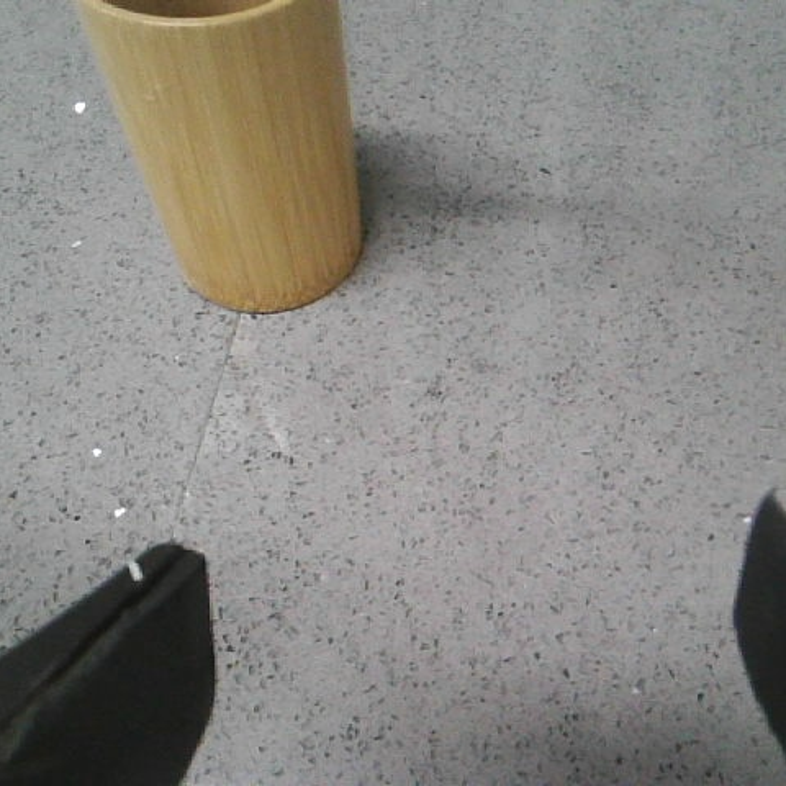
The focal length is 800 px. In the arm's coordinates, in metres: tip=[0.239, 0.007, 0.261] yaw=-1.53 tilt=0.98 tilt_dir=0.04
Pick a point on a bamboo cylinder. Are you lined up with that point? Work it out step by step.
Bamboo cylinder: at (226, 89)
Going straight down, the gripper lands at: (480, 779)
Offset right in the picture ≈ -0.070 m
Offset up in the picture ≈ 0.172 m
Picture right, in the arm's axes = (cos(yaw), sin(yaw)) = (cos(-1.53), sin(-1.53)) = (0.041, -0.999)
Picture up, in the arm's axes = (-sin(yaw), cos(yaw)) = (0.999, 0.041)
Move = offset right × picture right + offset up × picture up = -0.070 × (0.041, -0.999) + 0.172 × (0.999, 0.041) = (0.169, 0.077) m
Target = tip + move = (0.239, 0.007) + (0.169, 0.077) = (0.408, 0.084) m
Length of the move = √(0.169² + 0.077²) = 0.186 m
Lined up (within 0.02 m)? 0.186 ≥ 0.02, so no
